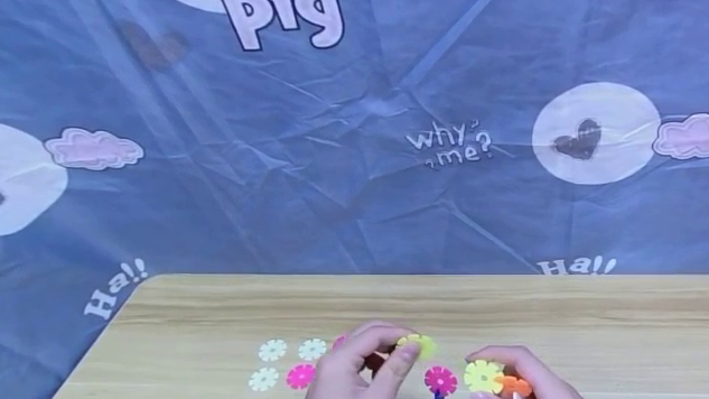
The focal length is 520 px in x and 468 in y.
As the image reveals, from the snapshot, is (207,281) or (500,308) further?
(207,281)

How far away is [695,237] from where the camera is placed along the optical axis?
533 millimetres

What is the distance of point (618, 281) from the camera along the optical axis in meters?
0.59

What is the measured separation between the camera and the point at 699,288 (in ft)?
1.79

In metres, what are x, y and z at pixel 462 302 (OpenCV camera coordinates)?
(0.133, 0.145, 0.636)

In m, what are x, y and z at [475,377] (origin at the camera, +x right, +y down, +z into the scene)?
(0.092, 0.154, 0.385)

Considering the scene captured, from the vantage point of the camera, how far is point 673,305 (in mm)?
543

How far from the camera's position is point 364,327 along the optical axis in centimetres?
42.8

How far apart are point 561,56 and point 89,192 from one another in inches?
21.36

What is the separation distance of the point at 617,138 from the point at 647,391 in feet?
0.98

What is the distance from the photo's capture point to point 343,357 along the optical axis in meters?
0.40

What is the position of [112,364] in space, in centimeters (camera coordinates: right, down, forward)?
(-27.1, 21.4, 67.0)

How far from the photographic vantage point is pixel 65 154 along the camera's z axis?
24.69 inches

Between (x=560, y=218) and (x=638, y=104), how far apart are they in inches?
6.90

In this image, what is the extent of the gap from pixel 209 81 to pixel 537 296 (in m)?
0.44

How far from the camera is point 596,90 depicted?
46.2cm

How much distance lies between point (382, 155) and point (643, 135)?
0.893 ft

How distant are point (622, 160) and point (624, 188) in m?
0.04

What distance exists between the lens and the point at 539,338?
0.56 m
